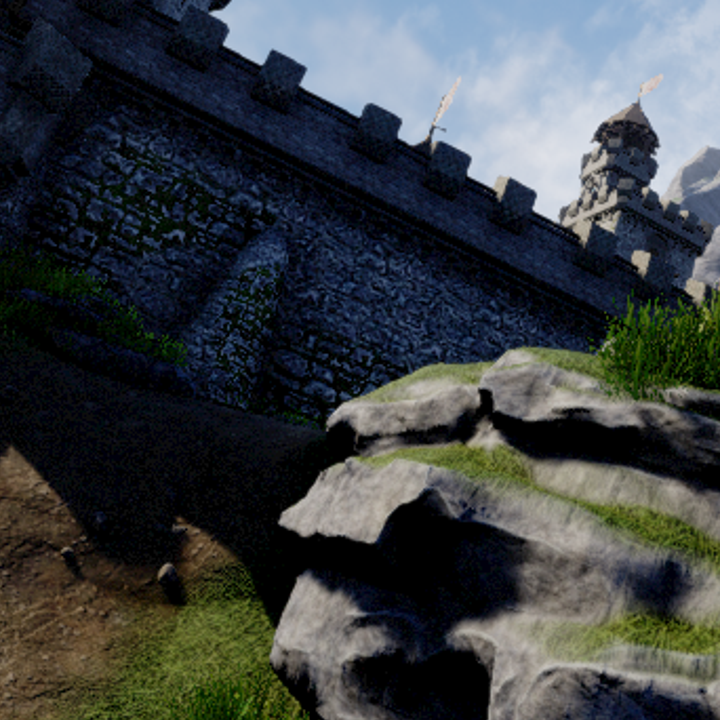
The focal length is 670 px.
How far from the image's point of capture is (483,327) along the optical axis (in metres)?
25.4

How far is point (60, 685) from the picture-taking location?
8089 mm

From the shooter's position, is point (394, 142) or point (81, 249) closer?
point (81, 249)

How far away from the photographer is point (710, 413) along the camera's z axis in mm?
6125

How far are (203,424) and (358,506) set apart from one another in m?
8.33

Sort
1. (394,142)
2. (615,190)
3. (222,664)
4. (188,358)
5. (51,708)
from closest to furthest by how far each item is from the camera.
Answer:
(51,708) < (222,664) < (188,358) < (394,142) < (615,190)

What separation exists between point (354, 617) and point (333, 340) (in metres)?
17.3

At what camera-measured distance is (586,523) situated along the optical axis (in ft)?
18.7

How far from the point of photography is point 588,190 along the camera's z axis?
7600 centimetres

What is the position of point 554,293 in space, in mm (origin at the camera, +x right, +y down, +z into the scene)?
(7741, -2696, 25976)

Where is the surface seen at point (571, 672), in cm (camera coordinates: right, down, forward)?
(153, 219, 497)

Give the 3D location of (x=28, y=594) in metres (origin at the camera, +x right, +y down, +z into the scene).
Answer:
(-4.12, 2.88, 9.10)

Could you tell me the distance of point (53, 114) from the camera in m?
20.0

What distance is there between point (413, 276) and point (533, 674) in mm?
20343

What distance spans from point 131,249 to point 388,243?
8827 mm

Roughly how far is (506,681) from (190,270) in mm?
19184

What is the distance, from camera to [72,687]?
8146 mm

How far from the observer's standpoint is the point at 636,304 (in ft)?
88.5

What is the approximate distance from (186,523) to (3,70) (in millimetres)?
14210

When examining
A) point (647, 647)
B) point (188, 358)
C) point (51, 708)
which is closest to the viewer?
point (647, 647)

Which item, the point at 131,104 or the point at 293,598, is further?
the point at 131,104

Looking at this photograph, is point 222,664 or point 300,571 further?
point 222,664

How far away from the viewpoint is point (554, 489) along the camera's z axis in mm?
6507
